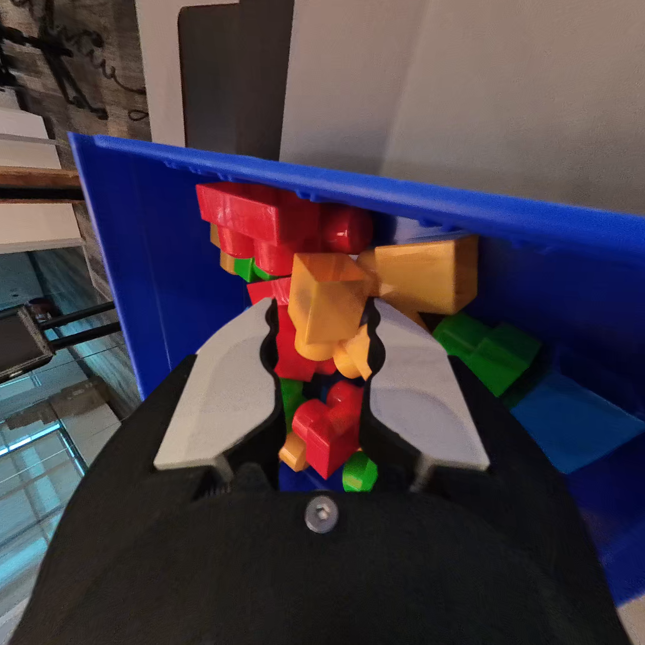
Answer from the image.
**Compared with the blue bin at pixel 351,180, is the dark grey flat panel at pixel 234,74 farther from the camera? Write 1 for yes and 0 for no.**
1

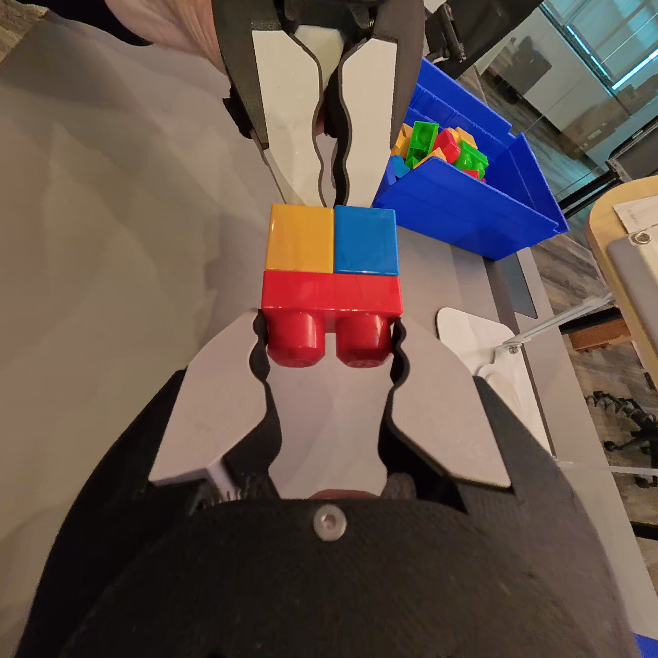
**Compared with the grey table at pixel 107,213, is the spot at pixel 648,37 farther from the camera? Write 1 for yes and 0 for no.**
1

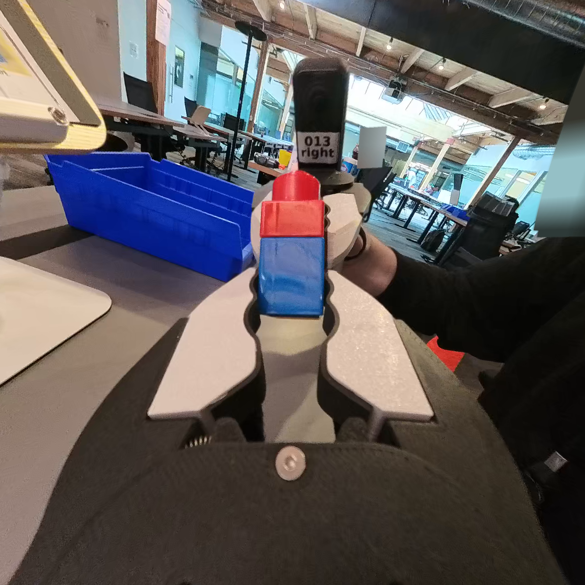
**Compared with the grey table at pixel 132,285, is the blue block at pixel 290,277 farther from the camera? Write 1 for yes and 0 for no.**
0

